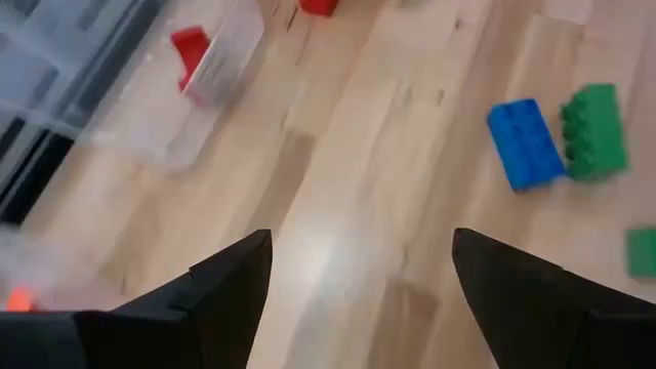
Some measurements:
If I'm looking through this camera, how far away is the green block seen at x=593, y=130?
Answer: It's about 0.230 m away.
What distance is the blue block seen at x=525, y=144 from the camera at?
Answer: The blue block seen at x=525, y=144 sits about 0.243 m away.
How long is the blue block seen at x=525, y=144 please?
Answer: close to 0.068 m
